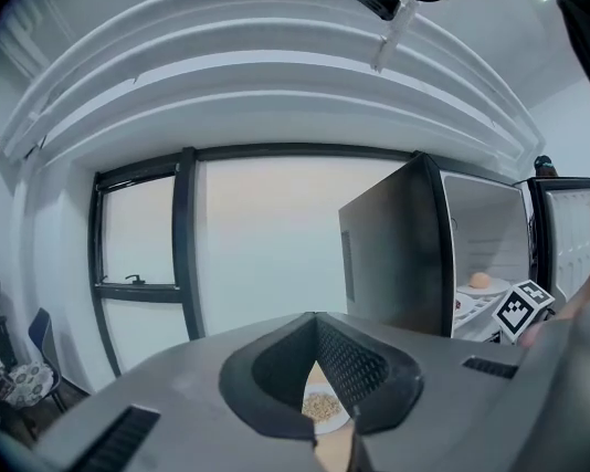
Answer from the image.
the point at column 280, row 303 camera range	36.3 inches
the point at column 306, row 111 z distance from camera	28.8 inches
estimated 3D distance, the point at column 302, row 116 to the point at column 306, row 111	1.6 inches
